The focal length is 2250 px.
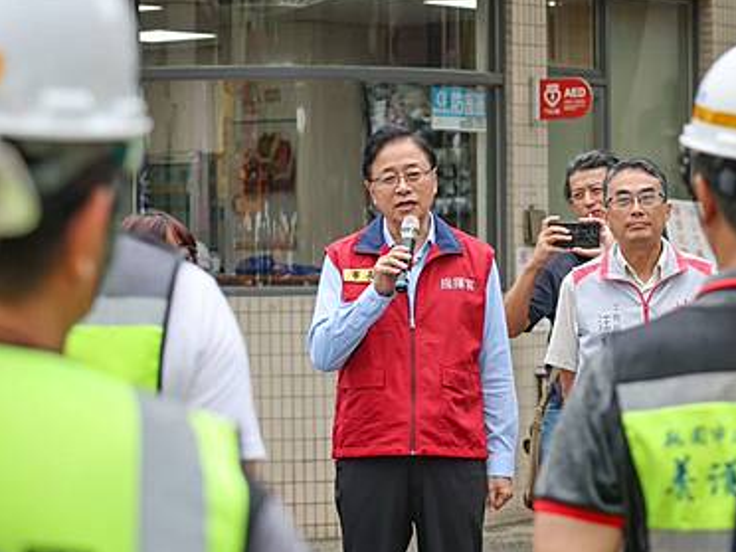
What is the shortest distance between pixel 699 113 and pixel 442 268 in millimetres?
4174

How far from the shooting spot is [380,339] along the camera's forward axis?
8.01 metres

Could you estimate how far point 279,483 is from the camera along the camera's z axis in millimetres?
12541

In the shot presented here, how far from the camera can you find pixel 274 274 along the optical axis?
12572 millimetres

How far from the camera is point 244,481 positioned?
220 cm

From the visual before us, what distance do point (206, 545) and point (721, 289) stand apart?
6.28 ft

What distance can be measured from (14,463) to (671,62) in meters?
12.3

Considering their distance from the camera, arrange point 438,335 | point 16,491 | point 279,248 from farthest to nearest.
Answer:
point 279,248 > point 438,335 > point 16,491

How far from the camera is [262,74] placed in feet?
40.9

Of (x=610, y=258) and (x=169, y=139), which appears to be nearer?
(x=610, y=258)

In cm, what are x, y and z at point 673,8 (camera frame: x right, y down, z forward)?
(192, -168, 1414)

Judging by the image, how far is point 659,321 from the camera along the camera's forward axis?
3926 mm

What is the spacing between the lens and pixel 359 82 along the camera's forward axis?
1261cm

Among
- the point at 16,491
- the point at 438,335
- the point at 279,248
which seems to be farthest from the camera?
the point at 279,248

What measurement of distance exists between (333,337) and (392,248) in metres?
0.38

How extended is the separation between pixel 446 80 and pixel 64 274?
1051 centimetres

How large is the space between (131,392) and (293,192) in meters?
10.4

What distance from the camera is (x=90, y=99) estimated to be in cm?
237

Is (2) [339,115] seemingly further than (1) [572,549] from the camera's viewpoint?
Yes

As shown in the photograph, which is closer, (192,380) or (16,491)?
(16,491)

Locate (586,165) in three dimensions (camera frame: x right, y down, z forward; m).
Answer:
(0.94, -0.48, 9.69)

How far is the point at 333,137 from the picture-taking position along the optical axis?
1266 cm

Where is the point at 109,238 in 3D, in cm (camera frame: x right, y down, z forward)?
(-27, -4, 239)
